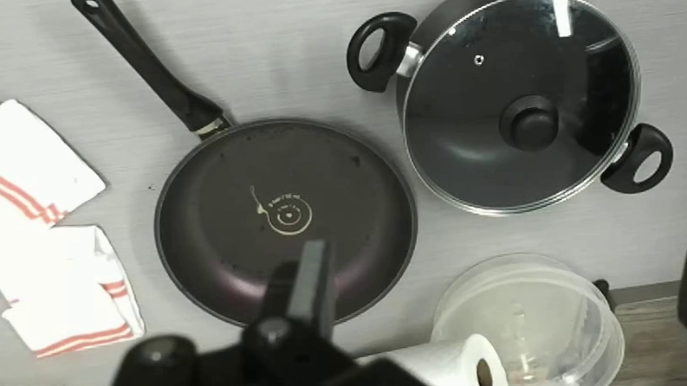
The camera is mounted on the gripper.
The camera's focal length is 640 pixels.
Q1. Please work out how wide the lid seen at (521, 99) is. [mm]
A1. around 243 mm

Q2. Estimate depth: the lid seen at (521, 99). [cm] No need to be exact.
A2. around 64 cm

